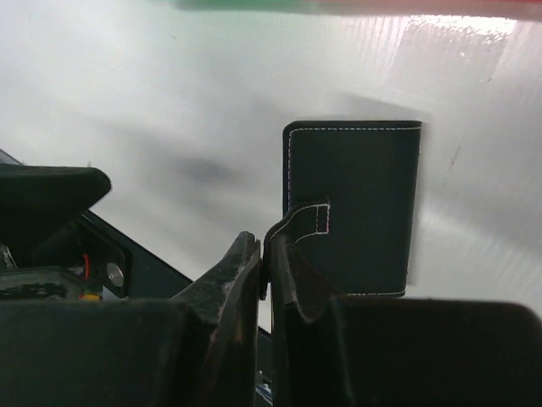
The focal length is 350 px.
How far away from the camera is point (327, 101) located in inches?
8.31

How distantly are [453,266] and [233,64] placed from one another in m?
0.188

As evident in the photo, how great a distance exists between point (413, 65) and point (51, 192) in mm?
198

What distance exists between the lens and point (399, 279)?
218 millimetres

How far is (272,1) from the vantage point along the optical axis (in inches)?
8.22

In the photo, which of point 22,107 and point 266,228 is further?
point 22,107

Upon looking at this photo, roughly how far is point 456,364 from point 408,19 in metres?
0.189

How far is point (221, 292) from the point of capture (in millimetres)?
82

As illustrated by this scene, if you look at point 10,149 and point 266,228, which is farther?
point 10,149

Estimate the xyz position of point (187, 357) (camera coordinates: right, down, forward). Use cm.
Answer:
(-0.8, 1.4, 3.3)

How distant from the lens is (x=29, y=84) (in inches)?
14.74

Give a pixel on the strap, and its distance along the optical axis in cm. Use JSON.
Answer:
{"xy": [310, 219], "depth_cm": 22.0}

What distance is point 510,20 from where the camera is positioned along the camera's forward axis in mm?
155

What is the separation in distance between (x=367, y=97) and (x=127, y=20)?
0.202 metres

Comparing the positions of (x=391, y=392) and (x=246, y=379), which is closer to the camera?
(x=391, y=392)

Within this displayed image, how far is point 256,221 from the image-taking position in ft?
0.884

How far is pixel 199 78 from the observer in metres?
0.255

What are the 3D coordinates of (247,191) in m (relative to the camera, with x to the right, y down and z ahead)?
(-0.017, -0.009, 0.264)
